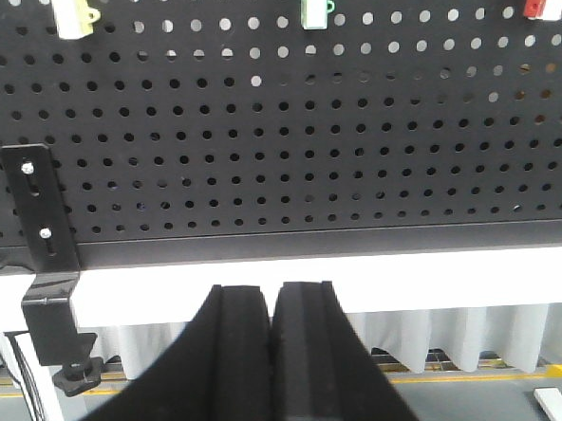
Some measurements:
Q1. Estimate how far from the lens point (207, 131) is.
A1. approximately 0.300 meters

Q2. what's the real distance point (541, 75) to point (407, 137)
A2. approximately 0.088 meters

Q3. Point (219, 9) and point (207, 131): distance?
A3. approximately 0.074 meters

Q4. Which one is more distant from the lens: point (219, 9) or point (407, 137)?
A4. point (407, 137)

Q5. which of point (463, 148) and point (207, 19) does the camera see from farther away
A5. point (463, 148)

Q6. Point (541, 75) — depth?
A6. approximately 0.296 meters

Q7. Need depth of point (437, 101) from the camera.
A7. approximately 0.298 meters

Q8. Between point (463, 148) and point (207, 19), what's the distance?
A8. approximately 0.184 meters

